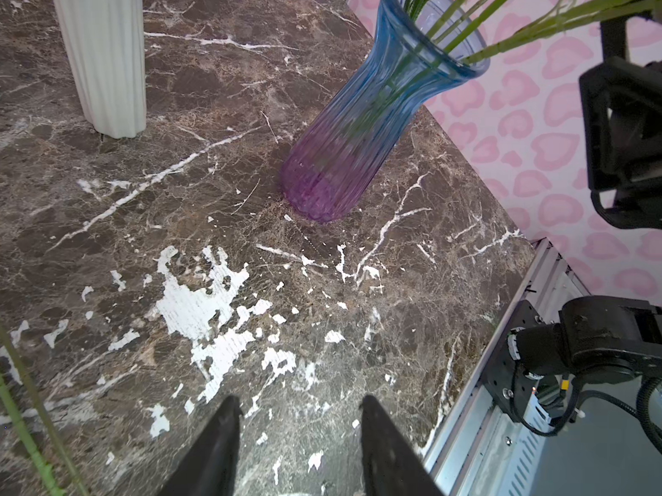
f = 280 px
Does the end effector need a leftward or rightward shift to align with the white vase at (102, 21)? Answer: Left.
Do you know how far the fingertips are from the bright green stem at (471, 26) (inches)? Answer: 8.7 inches.
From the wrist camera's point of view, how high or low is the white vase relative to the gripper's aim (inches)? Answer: 5.3 inches up.
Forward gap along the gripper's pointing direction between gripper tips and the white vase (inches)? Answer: 7.8 inches.
